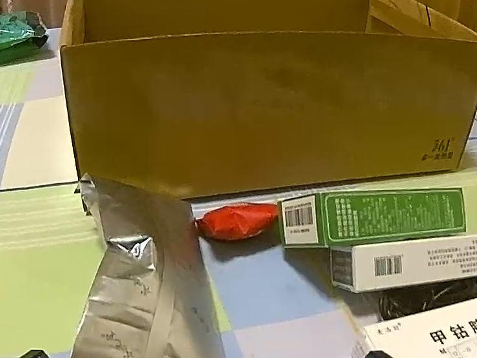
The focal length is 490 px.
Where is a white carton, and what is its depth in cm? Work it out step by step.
Location: (425, 260)
Edges: (422, 238), (427, 284)
Size in the image = sqrt((427 - 422)^2 + (284 - 238)^2) = 46 px
Actual size ≈ 2.7 cm
Depth = focal length * actual size / size in the image = 490 * 2.7 / 46 = 28.8 cm
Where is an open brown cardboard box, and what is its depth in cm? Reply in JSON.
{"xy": [269, 110], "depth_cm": 31.5}
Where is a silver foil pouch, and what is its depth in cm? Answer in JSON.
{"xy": [147, 323], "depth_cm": 20.8}
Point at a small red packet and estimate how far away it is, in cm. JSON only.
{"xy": [236, 222], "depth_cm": 30.2}
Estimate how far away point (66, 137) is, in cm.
41.5
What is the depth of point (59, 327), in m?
0.261
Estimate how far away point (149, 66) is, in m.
0.273
